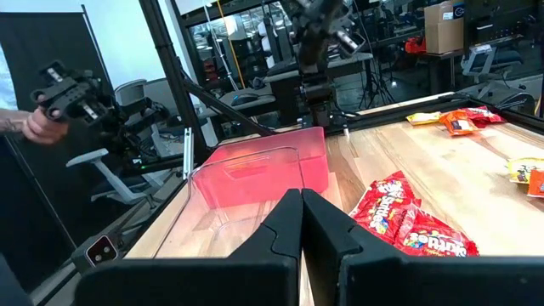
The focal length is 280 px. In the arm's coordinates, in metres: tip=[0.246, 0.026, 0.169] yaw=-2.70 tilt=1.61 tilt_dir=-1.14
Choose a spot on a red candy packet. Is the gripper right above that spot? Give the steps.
Red candy packet: at (427, 238)
Spot straight below the gripper: below the image
Gap right in the image ~ 0.116 m
Gap up in the image ~ 0.149 m
Image right, in the arm's axes = (cos(yaw), sin(yaw)) = (cos(-2.70), sin(-2.70)) = (-0.904, -0.427)
Image up, in the arm's axes = (-sin(yaw), cos(yaw)) = (0.427, -0.904)
Move = gap right * image right + gap up * image up = 0.116 * (-0.904, -0.427) + 0.149 * (0.427, -0.904) = (-0.041, -0.184) m
Goal = tip + move = (0.246, 0.026) + (-0.041, -0.184) = (0.205, -0.158) m
Length of the move = sqrt((-0.041)**2 + (-0.184)**2) = 0.189 m
Lined up (within 0.02 m)? 0.189 >= 0.02, so no
